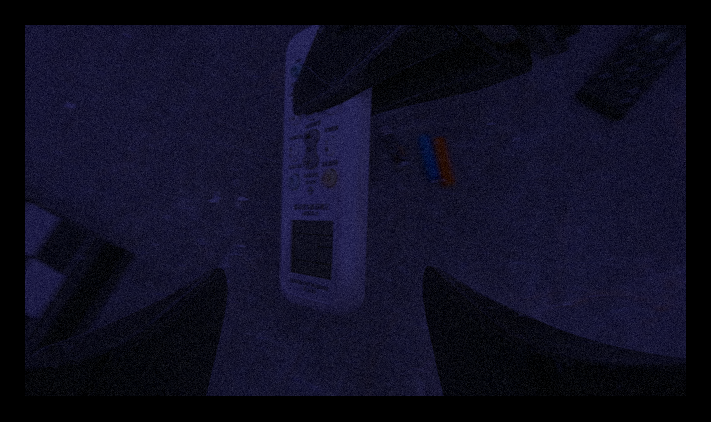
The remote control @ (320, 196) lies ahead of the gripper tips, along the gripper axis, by 3.4 cm.
